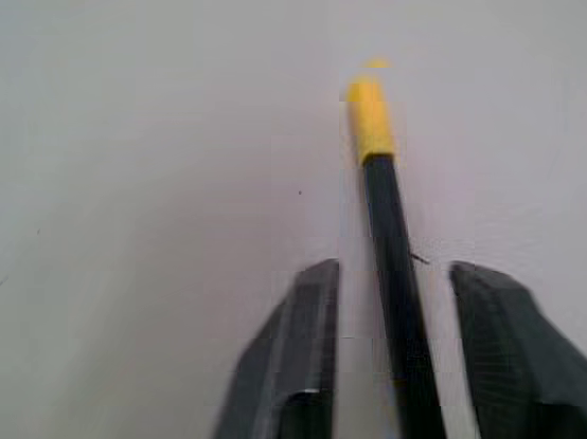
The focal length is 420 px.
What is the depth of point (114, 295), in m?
0.115
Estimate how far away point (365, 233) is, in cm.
12.8
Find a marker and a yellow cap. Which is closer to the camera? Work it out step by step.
Marker: pixel (396, 317), depth ~ 10.5 cm
Yellow cap: pixel (368, 116), depth ~ 13.7 cm
Depths: 10.5 < 13.7
Answer: marker
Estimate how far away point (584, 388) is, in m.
0.060
